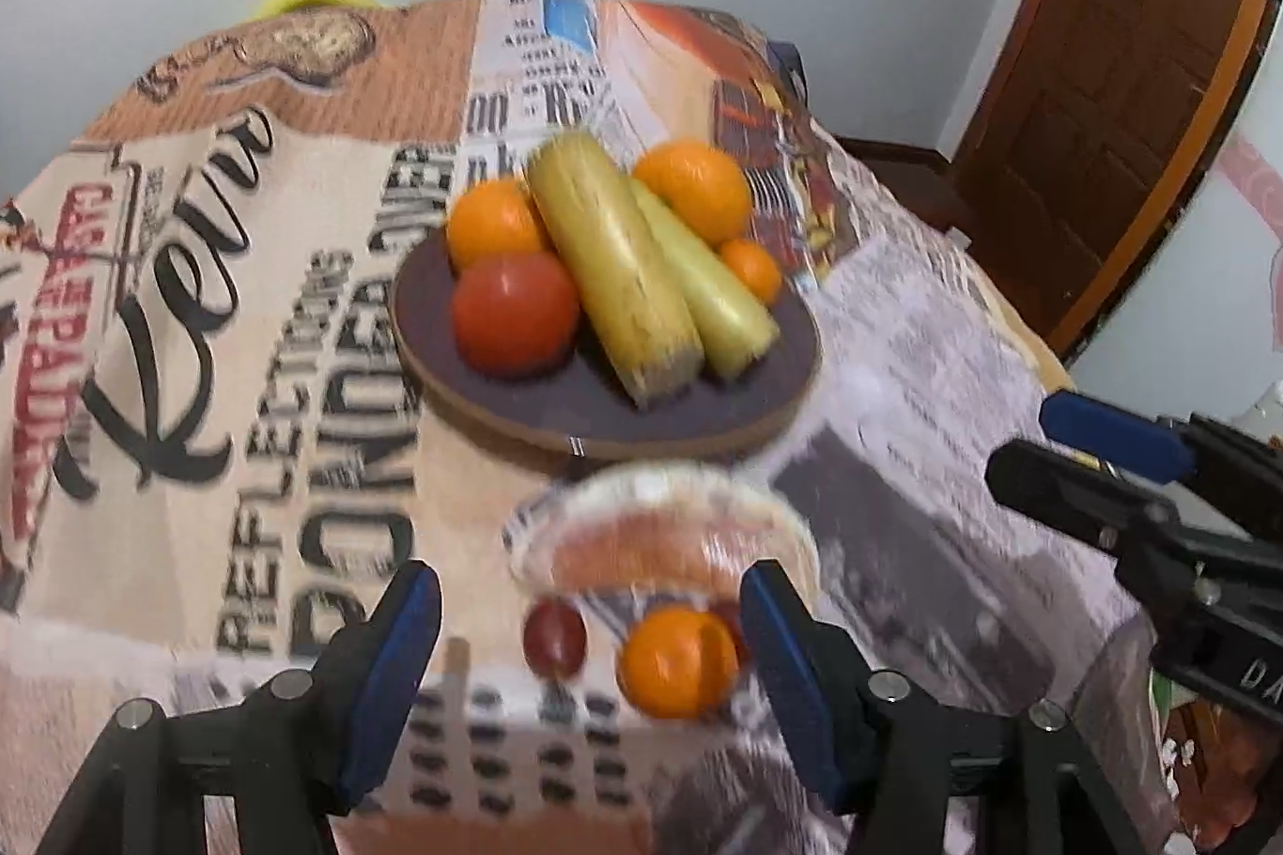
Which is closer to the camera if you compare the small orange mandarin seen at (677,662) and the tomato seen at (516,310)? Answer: small orange mandarin
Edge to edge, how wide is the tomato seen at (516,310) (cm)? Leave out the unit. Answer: 5
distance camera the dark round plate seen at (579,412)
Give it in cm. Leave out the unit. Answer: 22
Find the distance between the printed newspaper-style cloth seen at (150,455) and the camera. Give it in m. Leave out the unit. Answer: 0.19
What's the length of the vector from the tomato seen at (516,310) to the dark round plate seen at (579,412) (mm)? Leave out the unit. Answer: 45
